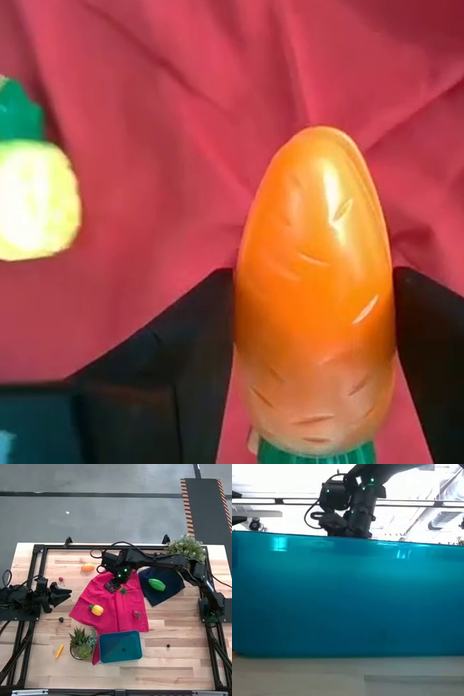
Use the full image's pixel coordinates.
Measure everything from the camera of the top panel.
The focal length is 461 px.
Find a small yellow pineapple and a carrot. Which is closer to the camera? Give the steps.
Small yellow pineapple: pixel (16, 196), depth ≈ 18.3 cm
Carrot: pixel (312, 287), depth ≈ 8.7 cm
Depths: 8.7 < 18.3
Closer to the camera: carrot
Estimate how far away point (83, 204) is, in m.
0.22
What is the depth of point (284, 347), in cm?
9.0
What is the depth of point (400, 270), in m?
0.10
